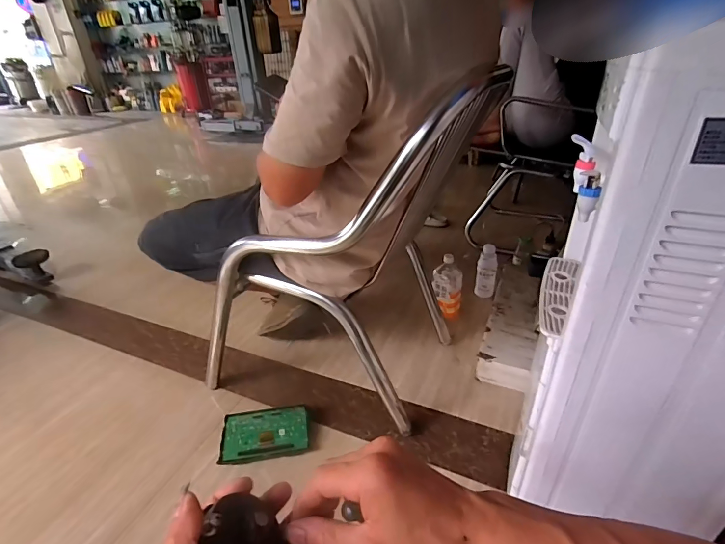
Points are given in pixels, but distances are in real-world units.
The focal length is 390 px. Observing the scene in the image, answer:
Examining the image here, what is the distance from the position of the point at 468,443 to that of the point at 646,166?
736 millimetres

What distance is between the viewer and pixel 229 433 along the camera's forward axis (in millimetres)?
921

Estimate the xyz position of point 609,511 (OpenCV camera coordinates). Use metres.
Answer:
(0.365, 0.354, 0.577)

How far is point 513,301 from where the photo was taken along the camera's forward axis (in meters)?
1.179

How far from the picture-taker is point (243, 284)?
2.969ft

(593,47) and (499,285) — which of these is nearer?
(593,47)

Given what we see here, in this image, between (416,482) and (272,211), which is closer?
(416,482)

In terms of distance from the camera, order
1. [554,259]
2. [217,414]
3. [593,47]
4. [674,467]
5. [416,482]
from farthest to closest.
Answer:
[217,414] → [593,47] → [554,259] → [674,467] → [416,482]

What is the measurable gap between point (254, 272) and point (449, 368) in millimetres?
603

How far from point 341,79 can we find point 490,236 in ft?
4.898

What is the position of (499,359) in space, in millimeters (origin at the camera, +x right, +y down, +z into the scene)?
(349, 224, 999)

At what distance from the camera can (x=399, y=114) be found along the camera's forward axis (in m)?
0.553

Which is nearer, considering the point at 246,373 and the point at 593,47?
the point at 593,47

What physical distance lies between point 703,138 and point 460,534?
0.369 m

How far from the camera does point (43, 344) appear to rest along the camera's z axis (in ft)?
4.303

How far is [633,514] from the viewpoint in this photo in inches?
22.18

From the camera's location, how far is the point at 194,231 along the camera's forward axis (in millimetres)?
823

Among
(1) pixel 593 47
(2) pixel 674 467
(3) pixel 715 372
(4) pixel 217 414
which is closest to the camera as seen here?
(3) pixel 715 372

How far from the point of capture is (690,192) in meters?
0.355

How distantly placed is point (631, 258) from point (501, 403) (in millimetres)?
676

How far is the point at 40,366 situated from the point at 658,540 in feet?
5.228

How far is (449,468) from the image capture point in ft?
2.822

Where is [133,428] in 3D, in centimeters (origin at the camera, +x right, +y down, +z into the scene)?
(-58.6, 40.0, 99.6)
